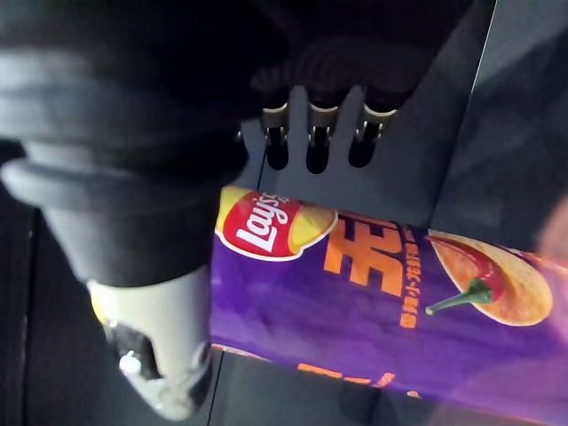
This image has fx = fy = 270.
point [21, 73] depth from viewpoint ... 37mm.
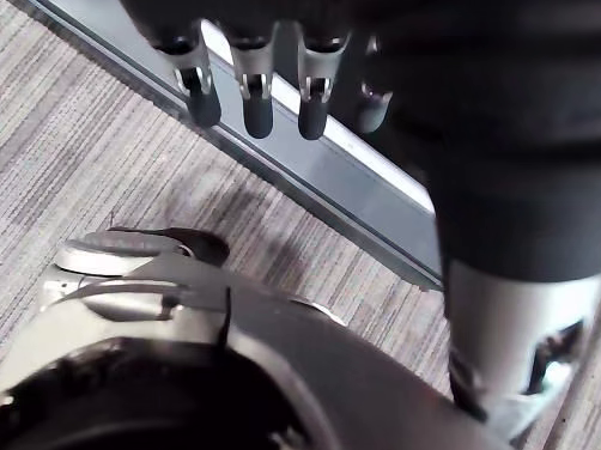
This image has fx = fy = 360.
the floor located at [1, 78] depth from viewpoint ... 517mm.
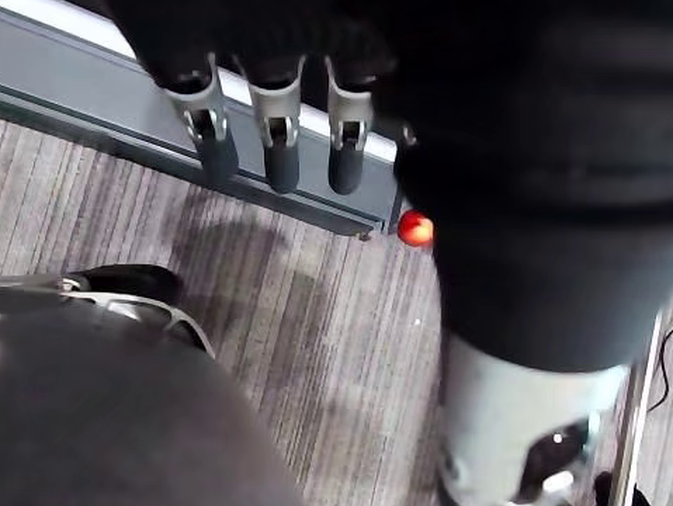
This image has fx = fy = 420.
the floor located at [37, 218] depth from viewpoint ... 512mm.
